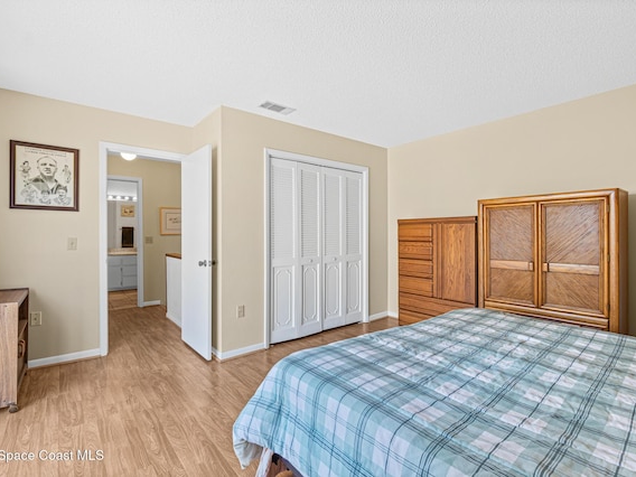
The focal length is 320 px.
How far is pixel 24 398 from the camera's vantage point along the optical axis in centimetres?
230

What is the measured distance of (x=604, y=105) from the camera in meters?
2.88

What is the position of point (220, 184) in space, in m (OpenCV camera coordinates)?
(-0.95, -0.53, 3.09)

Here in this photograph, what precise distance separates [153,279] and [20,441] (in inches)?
138

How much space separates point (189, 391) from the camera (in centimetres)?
247

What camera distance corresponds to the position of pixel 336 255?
4.07m

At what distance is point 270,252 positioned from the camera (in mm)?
3432

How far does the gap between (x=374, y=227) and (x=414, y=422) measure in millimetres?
3610

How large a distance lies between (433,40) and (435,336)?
6.04ft

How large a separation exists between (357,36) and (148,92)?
1851 millimetres

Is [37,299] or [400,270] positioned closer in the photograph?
[37,299]

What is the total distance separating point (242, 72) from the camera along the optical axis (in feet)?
8.00

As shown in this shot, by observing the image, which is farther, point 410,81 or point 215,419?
point 410,81

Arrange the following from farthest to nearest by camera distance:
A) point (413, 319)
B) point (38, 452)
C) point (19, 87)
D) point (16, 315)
point (413, 319) → point (19, 87) → point (16, 315) → point (38, 452)

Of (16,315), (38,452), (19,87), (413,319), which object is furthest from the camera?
(413,319)

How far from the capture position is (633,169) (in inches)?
108

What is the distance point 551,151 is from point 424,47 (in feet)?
6.27

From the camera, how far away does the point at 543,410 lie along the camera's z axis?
3.68ft

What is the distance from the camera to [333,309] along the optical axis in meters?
4.05

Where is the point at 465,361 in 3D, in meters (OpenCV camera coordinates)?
(0.68, 0.57, 1.50)

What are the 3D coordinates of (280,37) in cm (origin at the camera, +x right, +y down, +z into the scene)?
(-24, -126, 202)

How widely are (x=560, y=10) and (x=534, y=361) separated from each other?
190 cm

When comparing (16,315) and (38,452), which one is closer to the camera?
(38,452)
